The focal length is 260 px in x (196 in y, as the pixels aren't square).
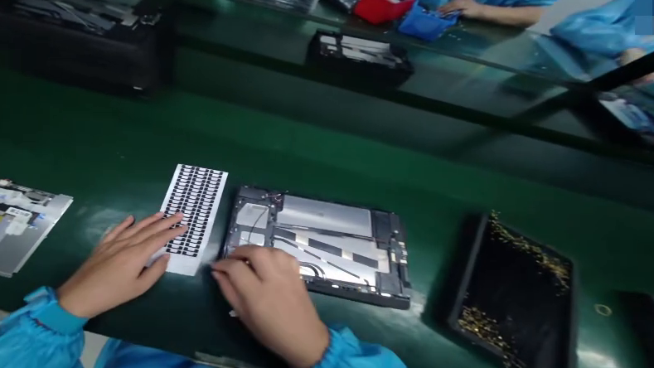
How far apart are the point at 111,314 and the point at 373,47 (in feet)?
2.797

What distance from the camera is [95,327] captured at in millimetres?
191

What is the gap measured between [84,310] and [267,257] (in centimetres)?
20.5

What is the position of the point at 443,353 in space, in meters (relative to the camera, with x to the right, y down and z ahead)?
(0.125, 0.269, 0.401)

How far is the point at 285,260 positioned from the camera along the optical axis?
33.3 centimetres

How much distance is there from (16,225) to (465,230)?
641 millimetres

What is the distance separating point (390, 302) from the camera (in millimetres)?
383

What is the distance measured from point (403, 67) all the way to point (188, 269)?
0.725 meters

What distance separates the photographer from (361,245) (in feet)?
1.309

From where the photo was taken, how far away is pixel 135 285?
204 mm

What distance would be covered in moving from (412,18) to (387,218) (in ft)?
2.596

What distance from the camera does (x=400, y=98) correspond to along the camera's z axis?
2.228ft

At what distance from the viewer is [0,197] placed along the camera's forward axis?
0.188 meters

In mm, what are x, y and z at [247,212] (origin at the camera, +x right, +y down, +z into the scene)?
(-98, 49, 334)

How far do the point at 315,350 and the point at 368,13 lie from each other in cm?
98.8

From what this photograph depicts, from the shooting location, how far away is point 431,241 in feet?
1.636

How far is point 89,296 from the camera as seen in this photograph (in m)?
0.170

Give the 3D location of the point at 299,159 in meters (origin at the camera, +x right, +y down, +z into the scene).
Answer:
(-0.046, -0.057, 0.478)
